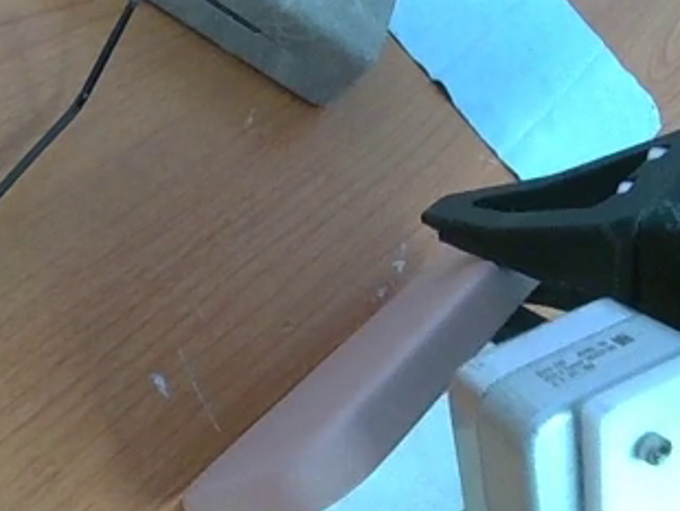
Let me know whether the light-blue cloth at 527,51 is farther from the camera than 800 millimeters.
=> No.
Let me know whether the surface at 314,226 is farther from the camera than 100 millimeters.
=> Yes.
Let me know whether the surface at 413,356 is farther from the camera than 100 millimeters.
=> Yes.
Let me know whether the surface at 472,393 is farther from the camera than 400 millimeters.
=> No.
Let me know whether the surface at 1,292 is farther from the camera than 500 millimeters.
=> No.
